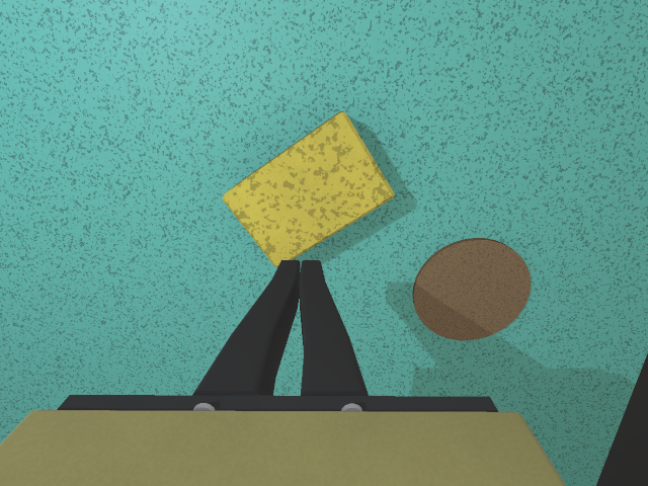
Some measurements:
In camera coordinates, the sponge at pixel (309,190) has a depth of 9 inches.
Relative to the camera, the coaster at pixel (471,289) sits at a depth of 11 inches.
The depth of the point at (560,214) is 10 inches.
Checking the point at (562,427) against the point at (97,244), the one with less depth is the point at (97,244).
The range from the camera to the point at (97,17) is 8 inches.
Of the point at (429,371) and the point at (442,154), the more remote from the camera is the point at (429,371).
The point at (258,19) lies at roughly 8 inches from the camera.
